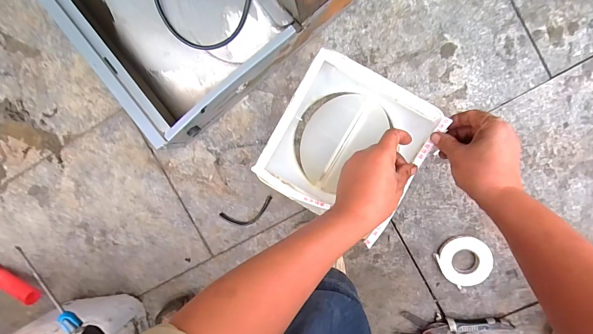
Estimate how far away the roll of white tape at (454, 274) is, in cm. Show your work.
Edges: (433, 257), (493, 257)
Real size ≈ 9.4 cm
Size in pixels = 493 − 433 = 60 px
Focal length ≈ 310 px
Distance = focal length × real size / size in pixels = 310 × 9.4 / 60 = 48.6 cm
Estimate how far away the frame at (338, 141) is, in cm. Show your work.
Edges: (389, 80), (313, 212)
Real size ≈ 22.4 cm
Size in pixels = √((389 − 313)² + (212 − 80)²) = 152 px
Distance = focal length × real size / size in pixels = 310 × 22.4 / 152 = 45.7 cm
